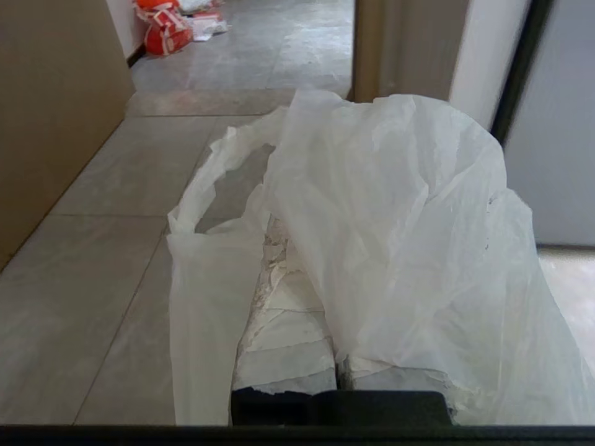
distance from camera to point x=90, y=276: 3 feet
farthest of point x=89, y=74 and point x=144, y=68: point x=144, y=68
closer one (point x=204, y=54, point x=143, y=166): point x=143, y=166
